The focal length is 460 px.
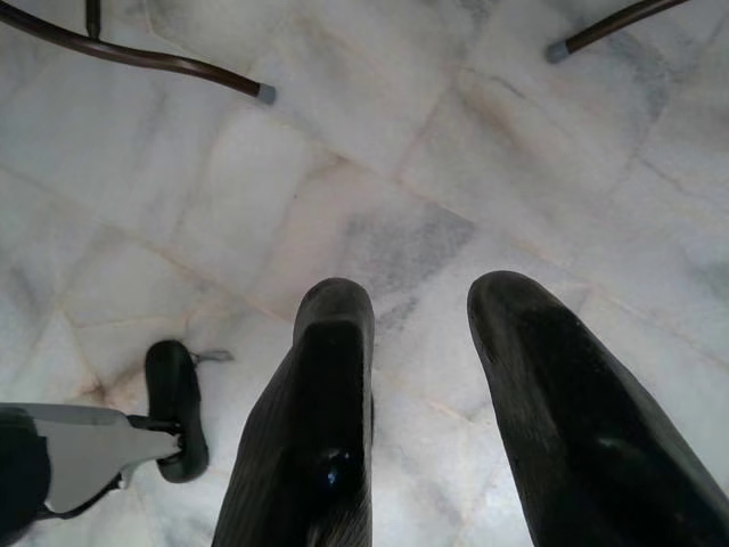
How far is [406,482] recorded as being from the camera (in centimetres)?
62.0

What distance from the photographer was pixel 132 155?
691 mm

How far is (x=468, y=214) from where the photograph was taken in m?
0.648

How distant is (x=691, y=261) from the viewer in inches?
24.84

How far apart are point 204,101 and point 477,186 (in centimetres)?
42.6

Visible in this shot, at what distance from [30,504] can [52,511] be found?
36mm

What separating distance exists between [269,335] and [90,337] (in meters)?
0.268

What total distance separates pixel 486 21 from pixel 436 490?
2.212 ft

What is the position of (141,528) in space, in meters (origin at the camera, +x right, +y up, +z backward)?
(-0.308, -0.364, -0.641)

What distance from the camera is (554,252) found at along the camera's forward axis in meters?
0.637

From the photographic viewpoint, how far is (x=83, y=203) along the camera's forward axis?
27.18 inches

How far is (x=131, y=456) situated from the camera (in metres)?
0.471

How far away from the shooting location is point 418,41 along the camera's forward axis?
2.220 ft

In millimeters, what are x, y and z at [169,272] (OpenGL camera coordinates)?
(-281, -6, -669)

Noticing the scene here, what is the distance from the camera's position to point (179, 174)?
26.82 inches

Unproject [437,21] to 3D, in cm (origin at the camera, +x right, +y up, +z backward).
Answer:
(11.4, 36.9, -67.8)

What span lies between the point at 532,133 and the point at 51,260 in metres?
0.734
